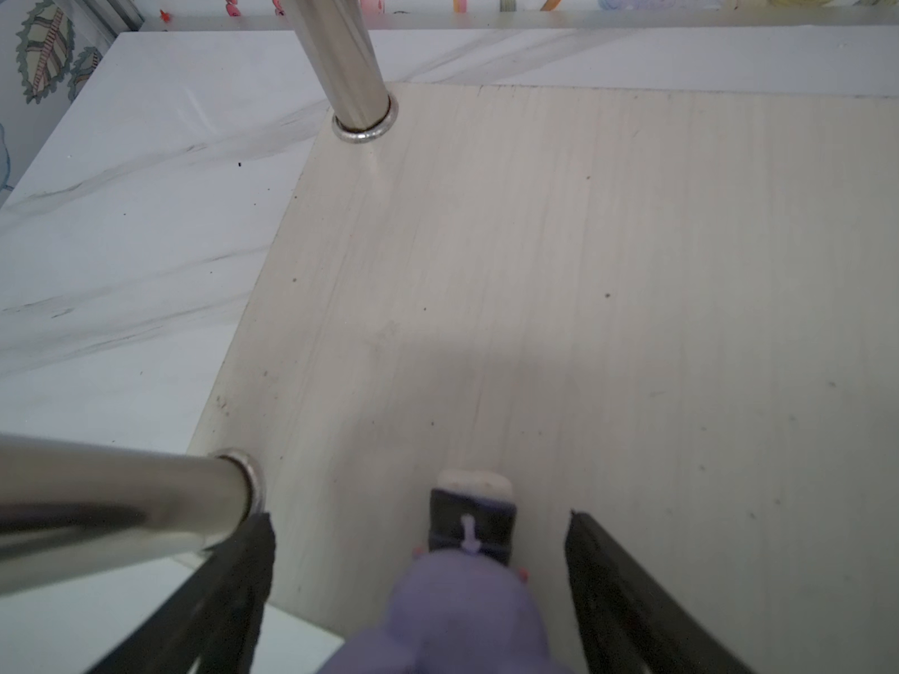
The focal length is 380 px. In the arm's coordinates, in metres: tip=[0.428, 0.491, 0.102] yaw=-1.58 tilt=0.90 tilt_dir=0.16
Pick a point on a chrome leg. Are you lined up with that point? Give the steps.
Chrome leg: at (66, 501)
Going straight down, the gripper lands at: (424, 526)
Gap right in the image ≈ -0.057 m
Gap up in the image ≈ 0.007 m
Image right, in the arm's axes = (cos(yaw), sin(yaw)) = (cos(-1.58), sin(-1.58)) = (-0.009, -1.000)
Image up, in the arm's axes = (-sin(yaw), cos(yaw)) = (1.000, -0.009)
Move = gap right × image right + gap up × image up = -0.057 × (-0.009, -1.000) + 0.007 × (1.000, -0.009) = (0.008, 0.057) m
Goal = tip + move = (0.428, 0.491) + (0.008, 0.057) = (0.436, 0.548) m
Distance to move = √(0.008² + 0.057²) = 0.058 m
Lined up (within 0.02 m)? 0.058 ≥ 0.02, so no
